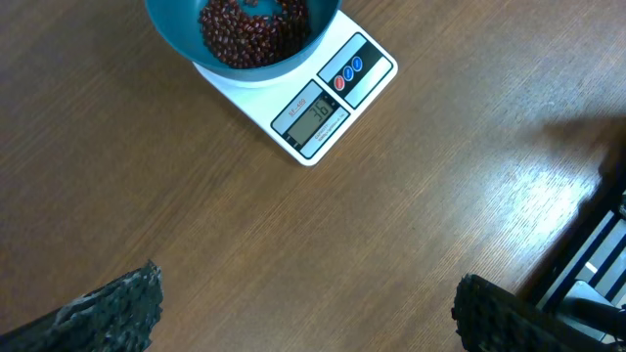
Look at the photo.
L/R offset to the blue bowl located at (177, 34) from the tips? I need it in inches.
5 in to the left.
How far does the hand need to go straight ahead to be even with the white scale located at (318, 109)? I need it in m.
0.26 m.
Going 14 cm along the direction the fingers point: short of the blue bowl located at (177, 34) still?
Yes.
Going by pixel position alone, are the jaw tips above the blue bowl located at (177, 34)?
No.
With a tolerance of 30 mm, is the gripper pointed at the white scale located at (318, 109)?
Yes.
